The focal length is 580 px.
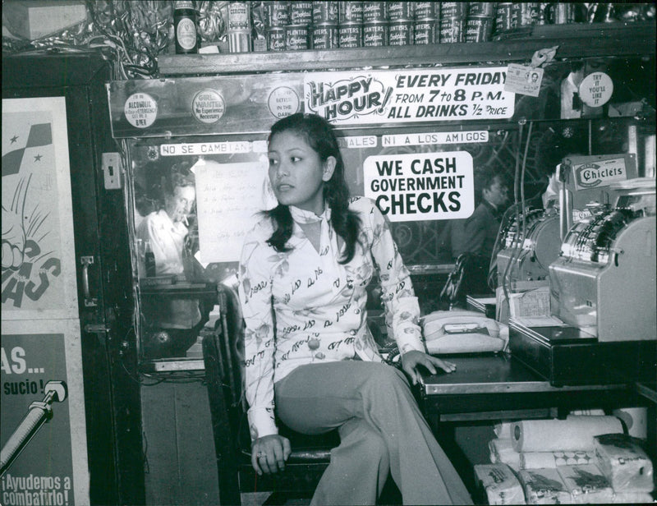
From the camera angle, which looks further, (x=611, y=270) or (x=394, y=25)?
(x=394, y=25)

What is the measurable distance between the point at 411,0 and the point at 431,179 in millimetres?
867

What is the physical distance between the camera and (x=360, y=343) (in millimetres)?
2348

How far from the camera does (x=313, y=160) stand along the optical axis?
2.36 meters

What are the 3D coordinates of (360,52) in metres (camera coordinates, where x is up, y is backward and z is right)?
(0.97, -2.80, 0.16)

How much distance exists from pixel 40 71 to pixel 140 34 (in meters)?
0.52

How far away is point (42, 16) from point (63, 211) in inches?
41.5

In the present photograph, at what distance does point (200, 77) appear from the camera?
284 centimetres

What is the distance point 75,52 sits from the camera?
284 centimetres

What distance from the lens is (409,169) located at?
117 inches

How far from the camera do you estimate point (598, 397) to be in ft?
6.96

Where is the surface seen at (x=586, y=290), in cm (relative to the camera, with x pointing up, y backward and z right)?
(-14, -216, 97)

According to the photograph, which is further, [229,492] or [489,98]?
[489,98]

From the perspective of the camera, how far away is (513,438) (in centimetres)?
267

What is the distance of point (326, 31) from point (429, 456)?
6.67 feet

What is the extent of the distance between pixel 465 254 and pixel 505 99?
0.80 meters

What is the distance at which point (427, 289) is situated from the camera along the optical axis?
10.00 feet

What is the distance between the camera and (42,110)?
2.85 m

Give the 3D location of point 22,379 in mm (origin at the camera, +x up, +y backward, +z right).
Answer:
(-639, -2928, -1550)

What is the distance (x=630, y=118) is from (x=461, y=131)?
0.85 metres

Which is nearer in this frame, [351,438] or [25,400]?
[351,438]
